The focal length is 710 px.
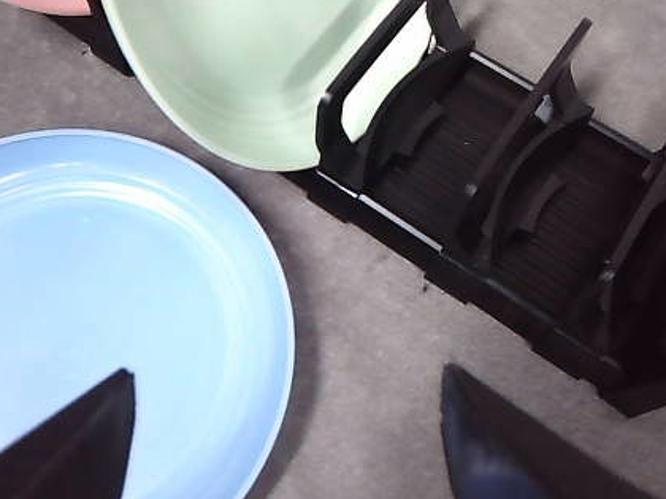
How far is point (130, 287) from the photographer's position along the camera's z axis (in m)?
0.320

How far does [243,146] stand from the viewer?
30.0cm

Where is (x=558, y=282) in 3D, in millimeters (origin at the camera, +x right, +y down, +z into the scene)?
(103, 15, 335)

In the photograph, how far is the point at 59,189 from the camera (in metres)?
0.329

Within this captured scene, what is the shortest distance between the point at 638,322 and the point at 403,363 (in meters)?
0.104

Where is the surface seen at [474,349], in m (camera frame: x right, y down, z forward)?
(0.064, 0.045, 0.330)

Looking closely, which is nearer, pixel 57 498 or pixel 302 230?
pixel 57 498

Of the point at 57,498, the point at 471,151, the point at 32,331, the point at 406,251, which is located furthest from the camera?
the point at 471,151

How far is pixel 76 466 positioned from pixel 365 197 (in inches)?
9.67

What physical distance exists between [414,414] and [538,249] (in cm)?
9.7

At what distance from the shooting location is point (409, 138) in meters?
0.351

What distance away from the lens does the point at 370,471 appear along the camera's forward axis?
30.6 centimetres

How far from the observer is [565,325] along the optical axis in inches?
12.36

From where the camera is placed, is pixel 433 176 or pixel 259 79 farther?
pixel 433 176

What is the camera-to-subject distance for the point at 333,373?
0.320 m

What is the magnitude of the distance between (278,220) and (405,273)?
65 millimetres

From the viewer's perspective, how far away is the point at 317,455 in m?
0.306

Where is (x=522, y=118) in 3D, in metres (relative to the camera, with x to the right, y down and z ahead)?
(0.074, -0.052, 0.286)

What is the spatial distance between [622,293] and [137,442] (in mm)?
221

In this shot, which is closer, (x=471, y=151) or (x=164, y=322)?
(x=164, y=322)

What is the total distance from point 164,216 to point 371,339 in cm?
11.2

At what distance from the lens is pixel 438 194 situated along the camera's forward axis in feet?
1.144

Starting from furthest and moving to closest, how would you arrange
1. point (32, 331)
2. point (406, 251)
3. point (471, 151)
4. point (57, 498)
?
1. point (471, 151)
2. point (406, 251)
3. point (32, 331)
4. point (57, 498)
